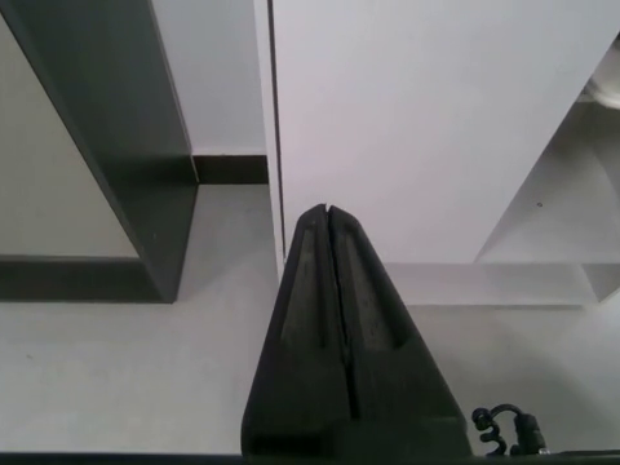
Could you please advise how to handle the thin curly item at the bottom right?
Gently, without tugging it
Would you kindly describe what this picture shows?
A dark gripper points toward a large white panel and an open white shelf, with a grey-framed piece of furniture on the left and a pale floor below.
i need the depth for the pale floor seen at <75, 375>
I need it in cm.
The camera is 57.4 cm from the pale floor seen at <75, 375>.
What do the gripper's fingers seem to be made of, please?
Probably plastic
